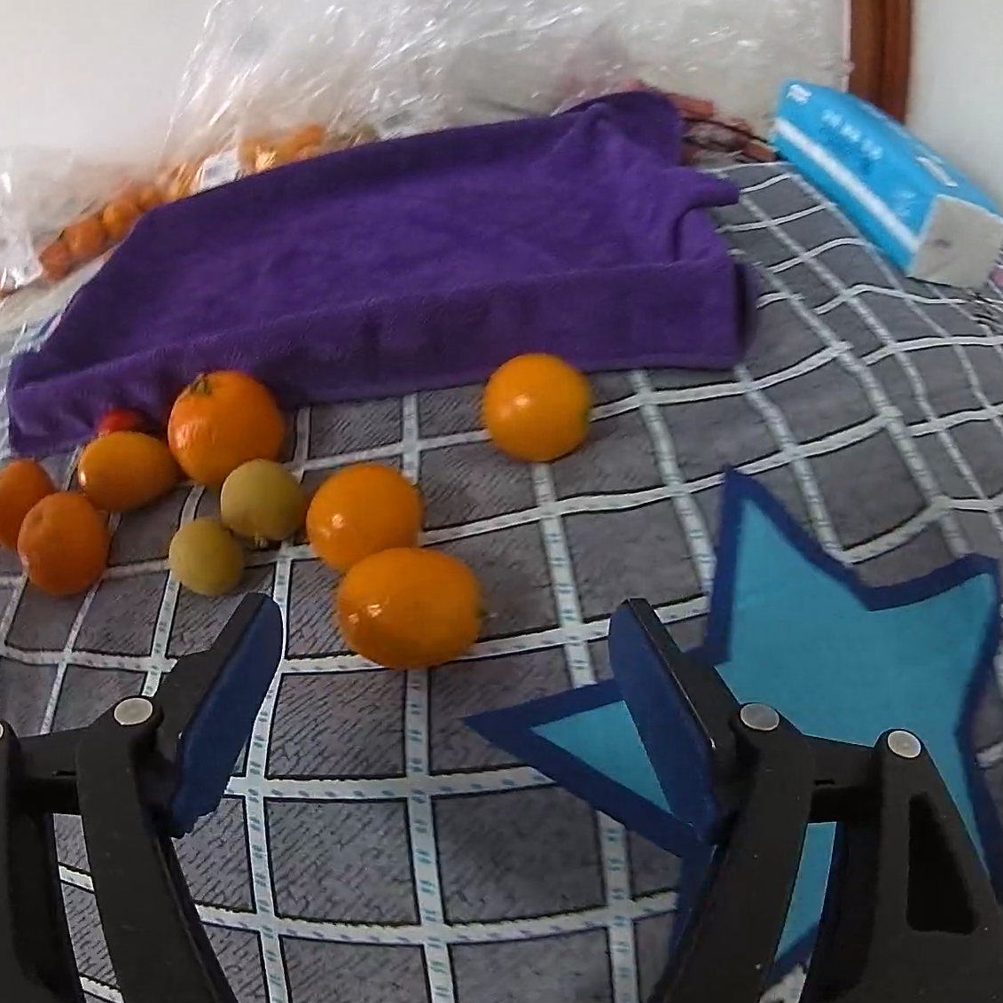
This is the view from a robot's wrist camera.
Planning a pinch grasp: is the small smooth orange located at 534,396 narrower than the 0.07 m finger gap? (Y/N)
Y
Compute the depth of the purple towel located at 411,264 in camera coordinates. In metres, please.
0.261 m
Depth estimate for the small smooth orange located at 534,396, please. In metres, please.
0.163 m
